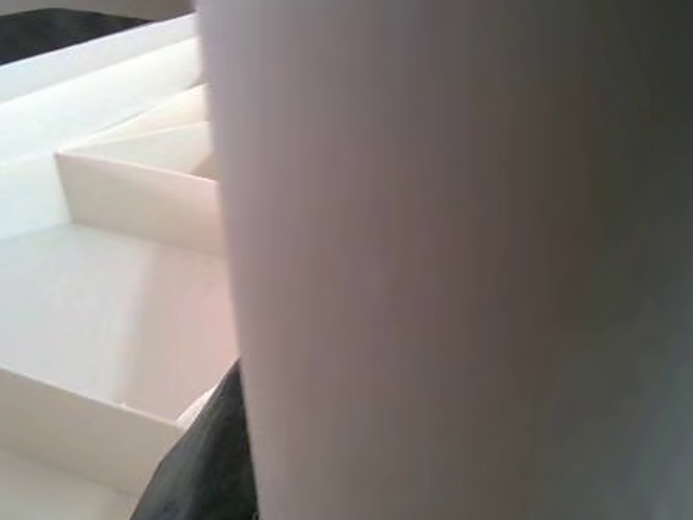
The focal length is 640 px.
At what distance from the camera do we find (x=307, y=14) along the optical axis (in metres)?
0.05

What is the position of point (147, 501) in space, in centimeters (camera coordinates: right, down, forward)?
(-2.1, 2.6, 6.9)

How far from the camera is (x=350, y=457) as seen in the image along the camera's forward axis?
6.1cm

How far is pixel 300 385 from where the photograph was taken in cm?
6.3

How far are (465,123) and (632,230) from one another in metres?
0.01

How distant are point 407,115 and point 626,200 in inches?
0.68

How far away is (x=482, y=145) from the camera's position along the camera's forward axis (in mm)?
46

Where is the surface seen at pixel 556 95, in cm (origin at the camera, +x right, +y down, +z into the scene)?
(1.4, -1.1, 4.3)

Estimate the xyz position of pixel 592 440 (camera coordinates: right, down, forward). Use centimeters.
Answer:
(2.1, 1.5, 5.2)

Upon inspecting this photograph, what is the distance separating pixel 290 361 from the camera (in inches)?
2.51

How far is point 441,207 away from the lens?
4.8cm

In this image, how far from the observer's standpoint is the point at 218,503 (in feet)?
0.21

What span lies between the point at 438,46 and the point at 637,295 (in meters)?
0.02

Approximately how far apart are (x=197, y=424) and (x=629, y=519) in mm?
46

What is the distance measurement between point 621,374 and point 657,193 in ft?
0.05

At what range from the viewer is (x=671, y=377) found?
0.161ft

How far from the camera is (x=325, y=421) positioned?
2.42 inches

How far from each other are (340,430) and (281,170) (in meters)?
0.03
